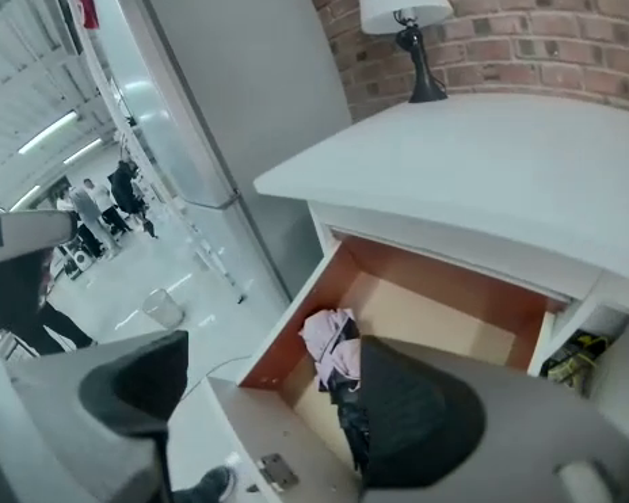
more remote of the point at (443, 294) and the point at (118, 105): The point at (118, 105).
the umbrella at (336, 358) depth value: 262 mm.
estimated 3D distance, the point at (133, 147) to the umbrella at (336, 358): 942 mm.
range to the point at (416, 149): 189 mm.
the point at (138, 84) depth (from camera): 244 mm.
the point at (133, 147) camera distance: 535 mm.
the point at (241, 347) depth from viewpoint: 920 mm.
